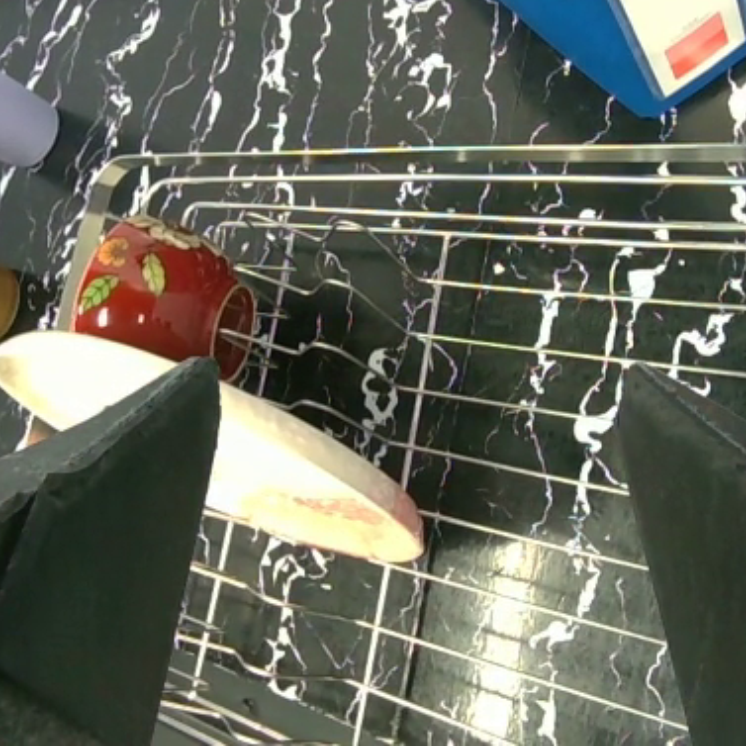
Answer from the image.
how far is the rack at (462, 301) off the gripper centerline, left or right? It comes to 0.027 m right.
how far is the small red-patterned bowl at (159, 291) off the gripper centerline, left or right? It comes to 0.129 m left.
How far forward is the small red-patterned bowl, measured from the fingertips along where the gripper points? Roughly 0.166 m ahead of the tips.
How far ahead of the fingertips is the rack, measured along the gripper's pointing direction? Approx. 0.193 m.
